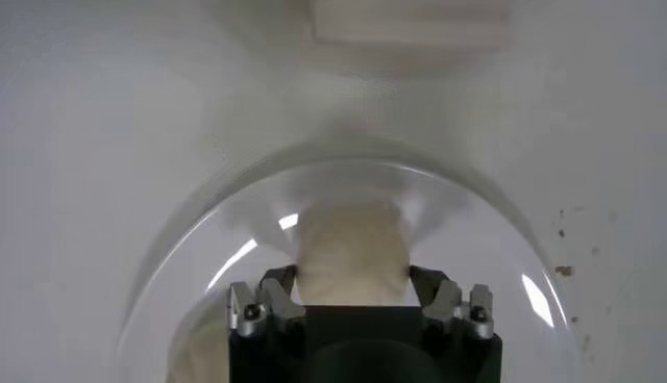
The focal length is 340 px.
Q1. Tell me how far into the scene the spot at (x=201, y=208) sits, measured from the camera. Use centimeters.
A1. about 24 cm

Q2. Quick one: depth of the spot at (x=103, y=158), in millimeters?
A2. about 241 mm

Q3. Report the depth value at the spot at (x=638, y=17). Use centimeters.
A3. about 29 cm

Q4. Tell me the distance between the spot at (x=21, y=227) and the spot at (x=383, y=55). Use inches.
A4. about 11 in

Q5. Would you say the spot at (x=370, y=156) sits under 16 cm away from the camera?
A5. no

